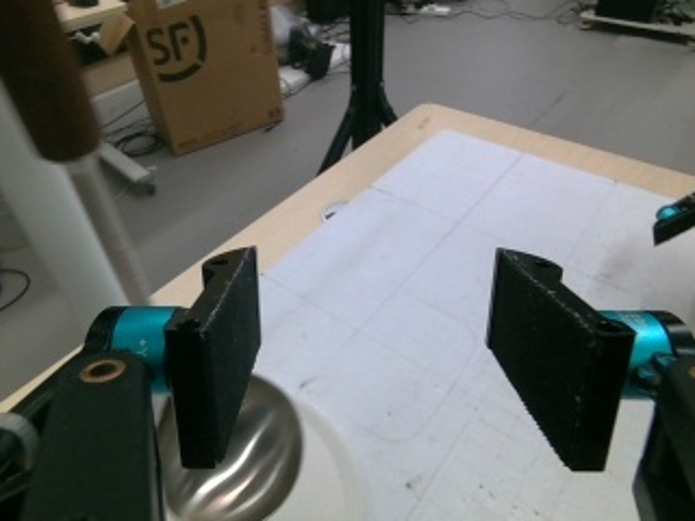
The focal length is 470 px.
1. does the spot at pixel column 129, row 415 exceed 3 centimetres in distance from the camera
yes
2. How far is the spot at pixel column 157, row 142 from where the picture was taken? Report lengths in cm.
about 202.1 centimetres
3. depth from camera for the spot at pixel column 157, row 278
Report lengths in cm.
about 142.9 centimetres
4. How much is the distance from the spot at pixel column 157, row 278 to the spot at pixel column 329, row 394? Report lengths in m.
about 1.176 metres
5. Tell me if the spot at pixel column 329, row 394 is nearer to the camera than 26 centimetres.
no
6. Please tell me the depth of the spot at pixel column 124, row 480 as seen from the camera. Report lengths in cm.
about 5.0 centimetres
